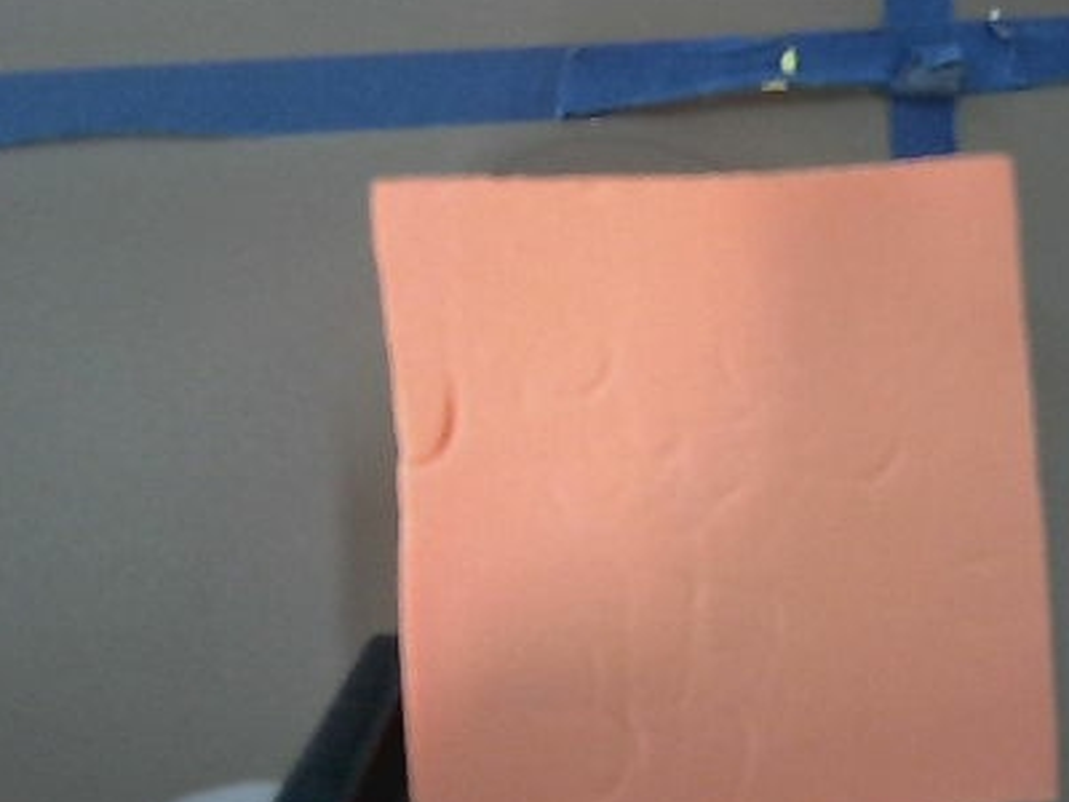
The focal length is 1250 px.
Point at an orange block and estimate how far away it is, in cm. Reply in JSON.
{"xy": [725, 570], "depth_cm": 11.8}
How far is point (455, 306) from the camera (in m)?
0.115
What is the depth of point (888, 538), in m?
0.120
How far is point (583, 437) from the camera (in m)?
0.117
